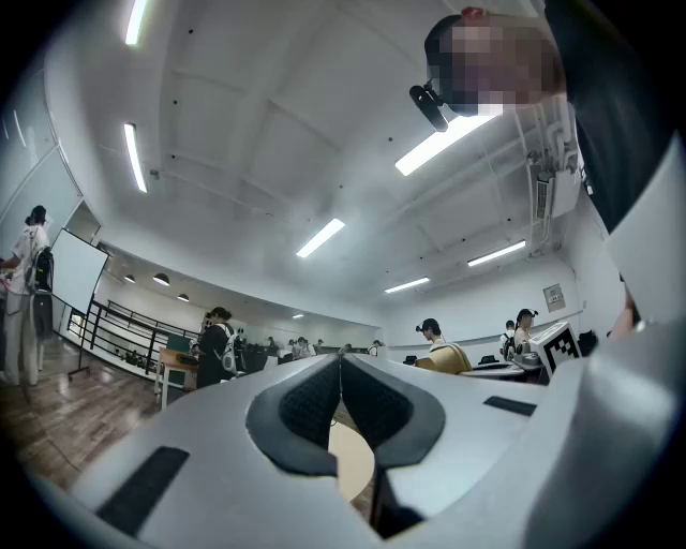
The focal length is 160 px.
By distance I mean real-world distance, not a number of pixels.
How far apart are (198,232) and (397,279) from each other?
553.1cm

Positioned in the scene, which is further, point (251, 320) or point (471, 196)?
point (251, 320)

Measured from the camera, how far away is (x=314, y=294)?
4514 mm

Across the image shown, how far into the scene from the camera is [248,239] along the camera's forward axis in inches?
143.85

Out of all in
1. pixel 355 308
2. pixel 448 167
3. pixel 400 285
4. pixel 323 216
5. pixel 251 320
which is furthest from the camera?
pixel 251 320

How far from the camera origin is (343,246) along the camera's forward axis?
3949 mm

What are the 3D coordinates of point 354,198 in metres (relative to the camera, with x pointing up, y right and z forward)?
(1.402, 0.243, 2.790)

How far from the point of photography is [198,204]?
111.48 inches

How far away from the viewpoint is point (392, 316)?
18.934 ft

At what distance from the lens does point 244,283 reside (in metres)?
3.32

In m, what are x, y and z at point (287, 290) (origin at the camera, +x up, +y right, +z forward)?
(-0.367, -1.348, 4.000)

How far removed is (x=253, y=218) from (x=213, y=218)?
1.06 metres

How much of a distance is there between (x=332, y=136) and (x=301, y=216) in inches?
66.73

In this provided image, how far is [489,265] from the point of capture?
3549mm

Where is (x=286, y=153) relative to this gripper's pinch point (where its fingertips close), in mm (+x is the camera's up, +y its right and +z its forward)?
(1957, -852, 2005)

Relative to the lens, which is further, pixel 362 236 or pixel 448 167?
pixel 362 236

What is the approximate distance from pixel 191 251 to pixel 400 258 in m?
4.94

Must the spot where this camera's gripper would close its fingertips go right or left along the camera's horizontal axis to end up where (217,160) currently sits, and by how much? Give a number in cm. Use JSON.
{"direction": "left", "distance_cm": 218.2}

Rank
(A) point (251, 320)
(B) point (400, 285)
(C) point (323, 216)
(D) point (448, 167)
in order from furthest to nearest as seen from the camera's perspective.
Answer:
1. (A) point (251, 320)
2. (B) point (400, 285)
3. (C) point (323, 216)
4. (D) point (448, 167)

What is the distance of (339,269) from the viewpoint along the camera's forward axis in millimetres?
4856

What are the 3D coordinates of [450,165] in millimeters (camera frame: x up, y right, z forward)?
(1714, 1707, 1953)

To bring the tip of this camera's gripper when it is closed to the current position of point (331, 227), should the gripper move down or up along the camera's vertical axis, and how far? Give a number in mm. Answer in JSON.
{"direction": "up", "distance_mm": 738}

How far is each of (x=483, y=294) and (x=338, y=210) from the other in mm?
4549

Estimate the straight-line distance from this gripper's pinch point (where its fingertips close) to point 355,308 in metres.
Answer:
5.41

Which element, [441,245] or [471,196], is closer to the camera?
[471,196]

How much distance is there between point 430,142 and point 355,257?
329.6cm

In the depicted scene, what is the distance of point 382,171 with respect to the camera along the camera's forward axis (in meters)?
2.27
